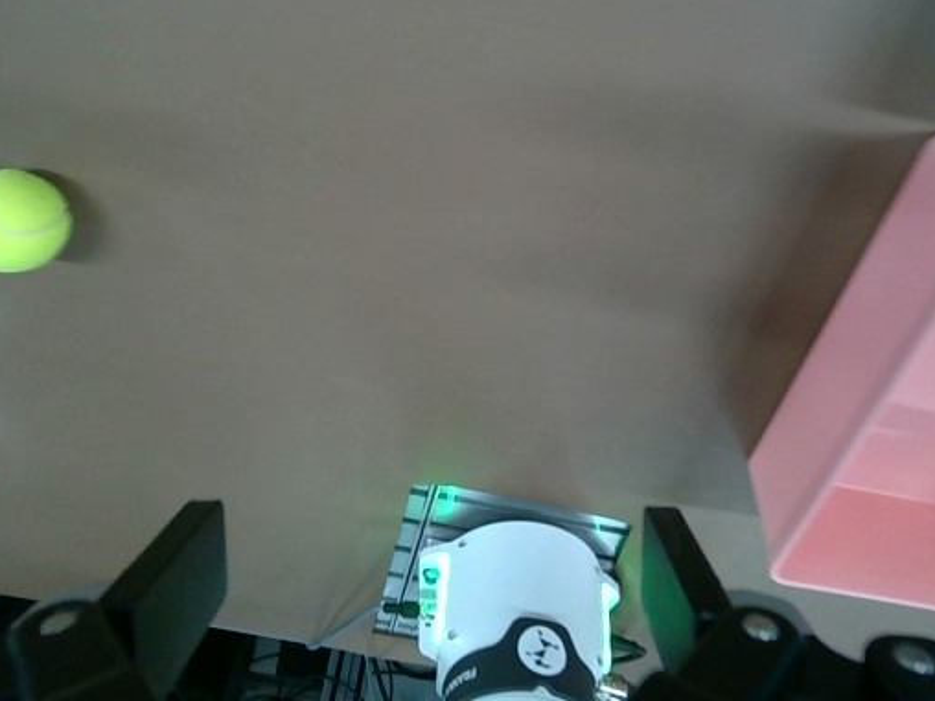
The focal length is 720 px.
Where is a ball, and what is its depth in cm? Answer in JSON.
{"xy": [6, 219], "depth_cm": 43.2}
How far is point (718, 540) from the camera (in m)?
0.621
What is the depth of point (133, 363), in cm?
54.3
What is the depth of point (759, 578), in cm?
64.6
